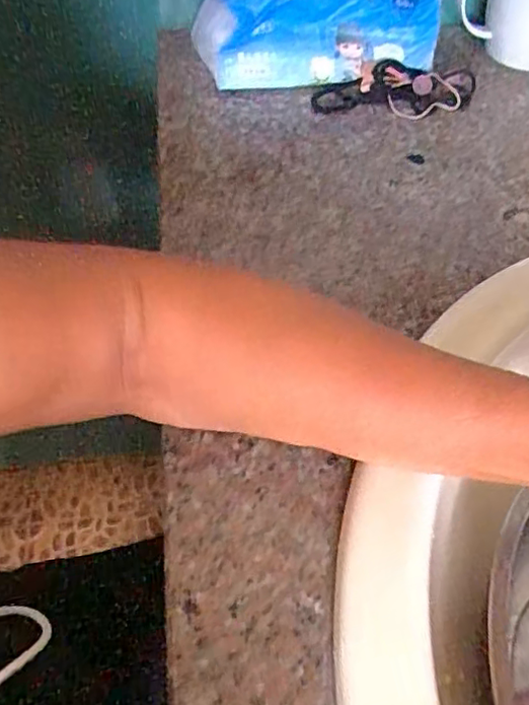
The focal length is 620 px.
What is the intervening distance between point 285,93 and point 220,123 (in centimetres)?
6.3

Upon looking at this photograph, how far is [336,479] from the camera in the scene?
0.305 meters

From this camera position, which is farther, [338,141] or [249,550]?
[338,141]

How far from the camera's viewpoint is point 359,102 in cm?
49.9

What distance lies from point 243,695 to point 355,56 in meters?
0.460

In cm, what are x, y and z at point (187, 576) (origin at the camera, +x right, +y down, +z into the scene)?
(-3.4, 10.0, 28.1)

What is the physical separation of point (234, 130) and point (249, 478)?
11.53 inches

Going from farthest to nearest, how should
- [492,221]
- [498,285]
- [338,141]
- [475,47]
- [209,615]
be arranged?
[475,47]
[338,141]
[492,221]
[498,285]
[209,615]

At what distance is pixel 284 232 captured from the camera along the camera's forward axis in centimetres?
41.4

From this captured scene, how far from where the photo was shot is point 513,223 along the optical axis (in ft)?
1.367

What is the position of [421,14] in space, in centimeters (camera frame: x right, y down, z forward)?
(12.8, -27.5, 49.6)

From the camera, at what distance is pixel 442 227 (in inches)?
16.27

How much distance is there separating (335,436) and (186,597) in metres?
0.096

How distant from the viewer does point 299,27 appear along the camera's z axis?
1.608ft

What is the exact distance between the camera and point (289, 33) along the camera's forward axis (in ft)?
1.615

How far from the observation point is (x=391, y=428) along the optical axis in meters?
0.261

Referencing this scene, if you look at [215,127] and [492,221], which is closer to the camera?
[492,221]

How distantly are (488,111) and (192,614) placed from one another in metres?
0.440

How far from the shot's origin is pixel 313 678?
253 millimetres

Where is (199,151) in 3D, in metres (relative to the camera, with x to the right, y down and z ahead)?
(-0.047, -0.148, 0.464)

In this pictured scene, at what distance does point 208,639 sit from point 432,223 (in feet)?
0.963

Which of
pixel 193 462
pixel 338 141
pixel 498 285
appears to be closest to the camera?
pixel 193 462

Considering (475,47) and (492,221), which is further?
(475,47)
